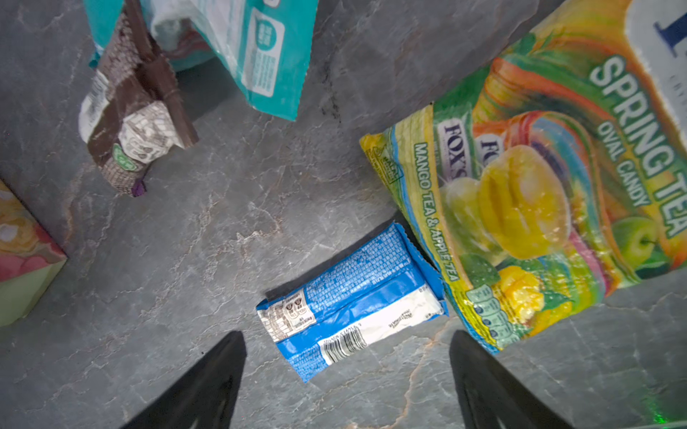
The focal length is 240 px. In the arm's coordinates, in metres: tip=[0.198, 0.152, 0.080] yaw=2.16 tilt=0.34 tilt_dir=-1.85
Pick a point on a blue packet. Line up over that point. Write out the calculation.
Blue packet: pixel (378, 294)
Spot straight below the gripper: (364, 277)
Error right in the image ~ 0.009 m
Error up in the image ~ -0.011 m
Image right, in the arm's axes = (cos(yaw), sin(yaw)) = (cos(2.16), sin(2.16)) = (-0.556, 0.831)
Image up, in the arm's axes = (-sin(yaw), cos(yaw)) = (-0.831, -0.556)
Move = error right * image right + error up * image up = 0.009 * (-0.556, 0.831) + (-0.011) * (-0.831, -0.556) = (0.004, 0.014) m
New position = tip + move = (0.198, 0.152) + (0.004, 0.014) = (0.202, 0.166) m
Length of the move = sqrt(0.004**2 + 0.014**2) = 0.015 m
Lined up to begin with (within 0.02 m)? 0.015 < 0.02, so yes
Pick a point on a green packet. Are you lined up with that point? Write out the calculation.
Green packet: pixel (533, 174)
Spot straight below the gripper: (364, 277)
Error right in the image ~ 0.073 m
Error up in the image ~ 0.059 m
Image right, in the arm's axes = (cos(yaw), sin(yaw)) = (cos(2.16), sin(2.16)) = (-0.556, 0.831)
Image up, in the arm's axes = (-sin(yaw), cos(yaw)) = (-0.831, -0.556)
Move = error right * image right + error up * image up = 0.073 * (-0.556, 0.831) + 0.059 * (-0.831, -0.556) = (-0.090, 0.028) m
New position = tip + move = (0.198, 0.152) + (-0.090, 0.028) = (0.108, 0.180) m
Length of the move = sqrt((-0.090)**2 + 0.028**2) = 0.094 m
Lined up (within 0.02 m)? 0.094 >= 0.02, so no
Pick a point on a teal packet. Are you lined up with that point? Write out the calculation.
Teal packet: pixel (258, 33)
Spot straight below the gripper: (364, 277)
Error right in the image ~ -0.041 m
Error up in the image ~ 0.114 m
Image right, in the arm's axes = (cos(yaw), sin(yaw)) = (cos(2.16), sin(2.16)) = (-0.556, 0.831)
Image up, in the arm's axes = (-sin(yaw), cos(yaw)) = (-0.831, -0.556)
Move = error right * image right + error up * image up = -0.041 * (-0.556, 0.831) + 0.114 * (-0.831, -0.556) = (-0.072, -0.097) m
New position = tip + move = (0.198, 0.152) + (-0.072, -0.097) = (0.126, 0.055) m
Length of the move = sqrt((-0.072)**2 + (-0.097)**2) = 0.121 m
Lined up (within 0.02 m)? 0.121 >= 0.02, so no
